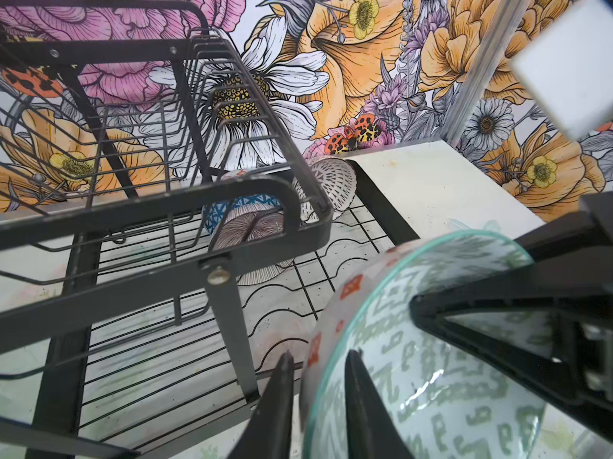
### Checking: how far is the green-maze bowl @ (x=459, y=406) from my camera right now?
Around 13 centimetres.

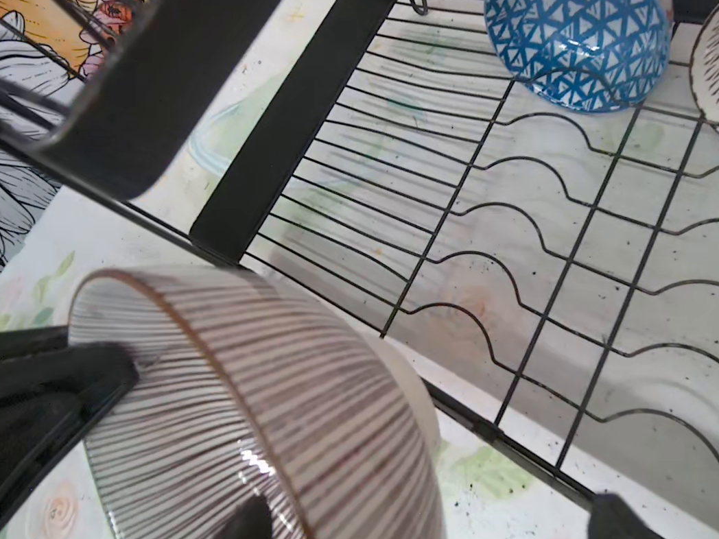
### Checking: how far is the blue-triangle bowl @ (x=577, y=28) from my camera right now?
Around 29 centimetres.

